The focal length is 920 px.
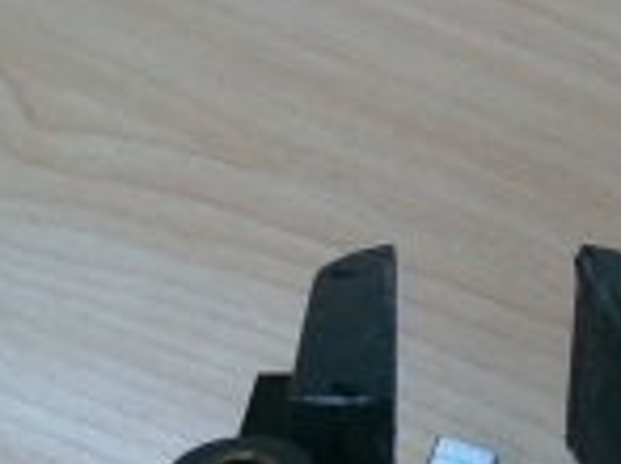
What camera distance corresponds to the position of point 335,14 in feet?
0.873

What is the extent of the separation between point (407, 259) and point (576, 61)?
0.080 metres

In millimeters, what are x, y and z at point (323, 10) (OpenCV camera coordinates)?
(5, -64, 268)

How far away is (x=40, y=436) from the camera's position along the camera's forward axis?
0.198 meters

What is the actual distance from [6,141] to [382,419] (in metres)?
0.197

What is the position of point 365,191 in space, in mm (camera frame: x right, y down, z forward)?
(14, -10, 228)

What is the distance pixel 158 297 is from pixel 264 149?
49 millimetres

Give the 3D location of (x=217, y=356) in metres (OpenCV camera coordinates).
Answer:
(-0.020, 0.028, 0.205)

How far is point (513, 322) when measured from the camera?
203 millimetres

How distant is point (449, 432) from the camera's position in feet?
0.621

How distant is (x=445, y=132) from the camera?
237mm

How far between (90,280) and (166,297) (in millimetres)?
19

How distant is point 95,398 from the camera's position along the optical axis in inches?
7.97

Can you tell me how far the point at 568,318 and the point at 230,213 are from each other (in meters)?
0.085

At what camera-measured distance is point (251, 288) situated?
215 millimetres

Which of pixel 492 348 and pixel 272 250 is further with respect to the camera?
pixel 272 250

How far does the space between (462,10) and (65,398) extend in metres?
0.151

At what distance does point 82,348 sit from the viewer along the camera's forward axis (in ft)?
0.688

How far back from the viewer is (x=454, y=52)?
0.253 meters
